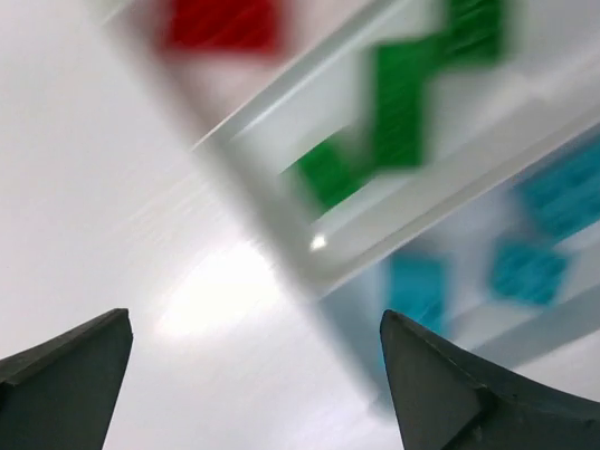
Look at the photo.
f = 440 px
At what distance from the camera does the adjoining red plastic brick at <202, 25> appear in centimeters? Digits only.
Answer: 22.6
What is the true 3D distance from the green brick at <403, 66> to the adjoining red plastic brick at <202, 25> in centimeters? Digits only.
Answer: 10.5
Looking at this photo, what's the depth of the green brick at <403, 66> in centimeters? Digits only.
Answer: 21.6
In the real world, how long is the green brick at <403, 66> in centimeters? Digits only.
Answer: 6.0
